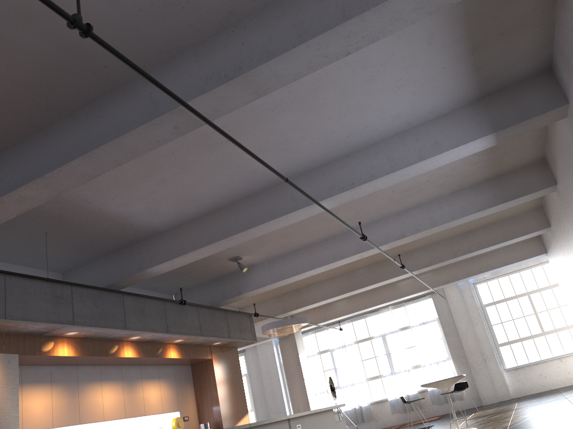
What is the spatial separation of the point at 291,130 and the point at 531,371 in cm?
1320

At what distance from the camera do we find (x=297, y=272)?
9.80 m

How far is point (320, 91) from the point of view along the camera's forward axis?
5.27m

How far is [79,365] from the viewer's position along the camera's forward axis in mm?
7890

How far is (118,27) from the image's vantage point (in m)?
3.90

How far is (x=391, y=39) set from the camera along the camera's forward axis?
4.76 m

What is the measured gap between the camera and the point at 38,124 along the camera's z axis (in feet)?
15.5

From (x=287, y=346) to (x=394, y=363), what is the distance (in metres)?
3.95

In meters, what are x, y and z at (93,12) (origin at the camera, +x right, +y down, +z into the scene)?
(-1.60, -1.60, 3.71)

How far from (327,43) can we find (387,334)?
1463cm

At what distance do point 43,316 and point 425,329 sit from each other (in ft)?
42.6

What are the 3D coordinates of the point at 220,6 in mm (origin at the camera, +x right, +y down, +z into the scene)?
(-691, -1740, 3932)

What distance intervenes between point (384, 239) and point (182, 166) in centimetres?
449

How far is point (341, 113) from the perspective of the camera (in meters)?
5.73

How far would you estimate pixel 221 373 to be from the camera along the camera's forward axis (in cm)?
1048

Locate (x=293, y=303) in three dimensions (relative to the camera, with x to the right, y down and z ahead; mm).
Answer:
(-363, 2030, 12827)

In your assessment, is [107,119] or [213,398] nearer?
[107,119]

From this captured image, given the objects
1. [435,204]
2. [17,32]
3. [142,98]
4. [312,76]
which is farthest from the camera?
[435,204]

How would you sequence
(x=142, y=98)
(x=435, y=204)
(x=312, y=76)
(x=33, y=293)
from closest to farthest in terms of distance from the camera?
(x=142, y=98)
(x=312, y=76)
(x=33, y=293)
(x=435, y=204)

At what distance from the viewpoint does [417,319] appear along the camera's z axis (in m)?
17.0

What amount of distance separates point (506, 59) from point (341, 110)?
191 centimetres

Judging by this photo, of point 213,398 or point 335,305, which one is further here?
point 335,305

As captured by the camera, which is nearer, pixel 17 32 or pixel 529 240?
pixel 17 32
